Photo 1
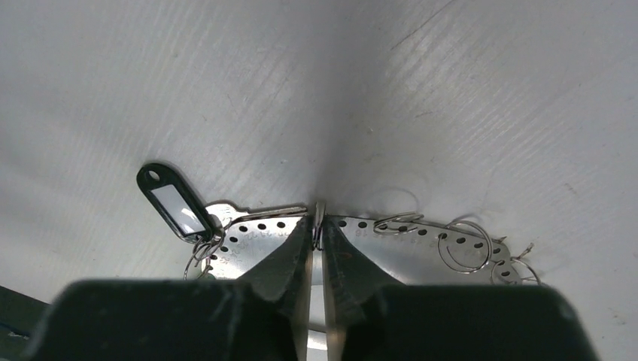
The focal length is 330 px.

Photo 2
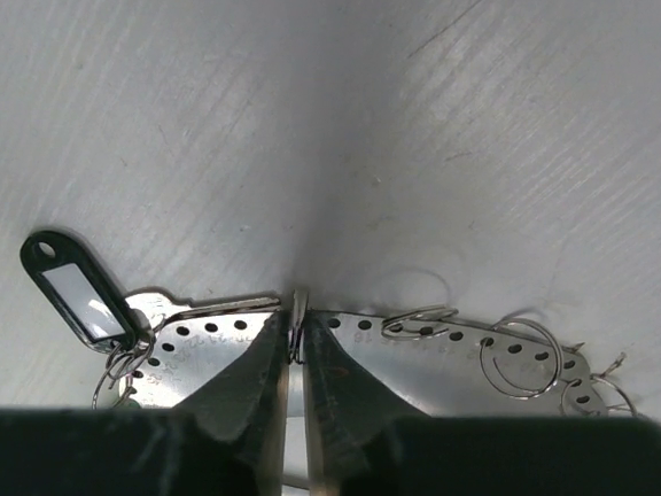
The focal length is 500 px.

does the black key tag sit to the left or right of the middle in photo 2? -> Left.
